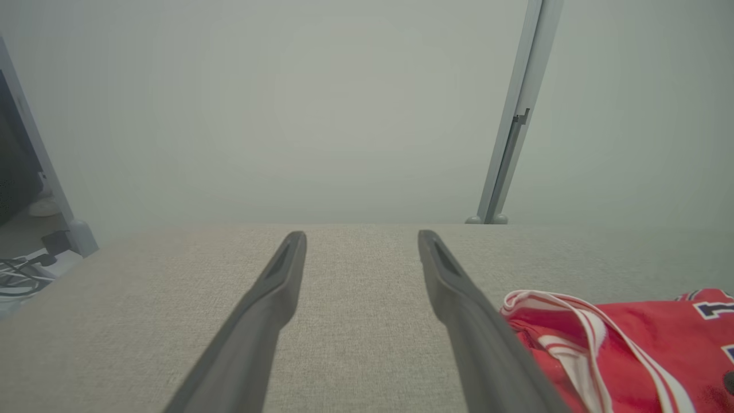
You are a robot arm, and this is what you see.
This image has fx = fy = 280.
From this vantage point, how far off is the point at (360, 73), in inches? 21.6 inches.
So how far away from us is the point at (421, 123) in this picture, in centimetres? 60.3 centimetres.
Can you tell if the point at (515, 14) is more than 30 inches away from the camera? No.
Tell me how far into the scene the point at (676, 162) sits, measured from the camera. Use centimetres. 68.7 centimetres.
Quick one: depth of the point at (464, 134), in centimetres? 62.4 centimetres.
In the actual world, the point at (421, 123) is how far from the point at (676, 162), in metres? 0.697 metres.
